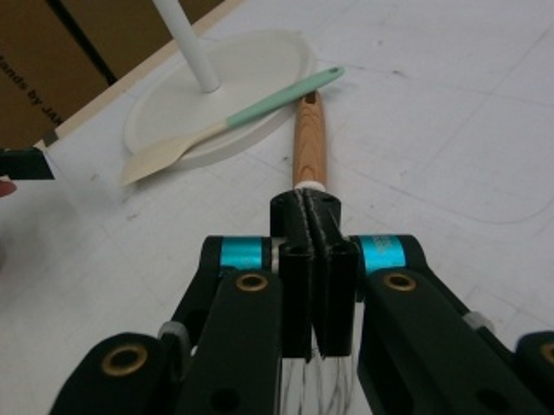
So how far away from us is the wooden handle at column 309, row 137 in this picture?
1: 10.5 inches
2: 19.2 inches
1: 10.5 inches
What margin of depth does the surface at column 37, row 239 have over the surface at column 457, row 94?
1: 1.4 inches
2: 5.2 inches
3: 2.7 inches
3: 2.7 inches
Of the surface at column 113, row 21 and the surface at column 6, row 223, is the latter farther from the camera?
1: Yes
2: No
2: No
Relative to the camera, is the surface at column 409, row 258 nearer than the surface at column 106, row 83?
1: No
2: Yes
2: Yes
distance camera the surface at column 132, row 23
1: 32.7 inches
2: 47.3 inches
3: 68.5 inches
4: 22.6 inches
3: 68.5 inches
